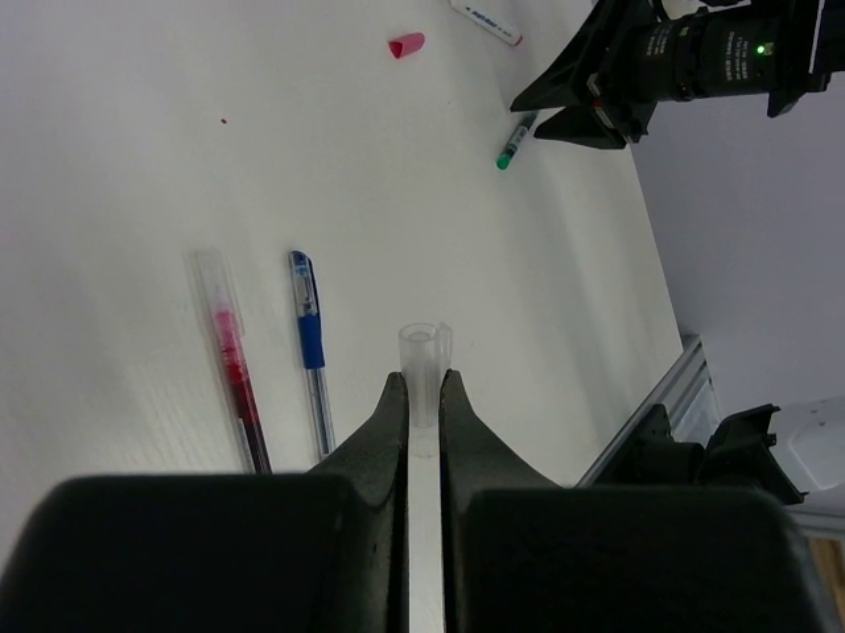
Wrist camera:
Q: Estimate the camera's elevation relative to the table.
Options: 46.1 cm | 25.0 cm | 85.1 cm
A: 25.0 cm
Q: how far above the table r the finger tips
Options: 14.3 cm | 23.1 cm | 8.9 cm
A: 14.3 cm
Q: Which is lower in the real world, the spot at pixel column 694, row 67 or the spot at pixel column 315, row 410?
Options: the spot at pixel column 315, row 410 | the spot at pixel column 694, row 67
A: the spot at pixel column 315, row 410
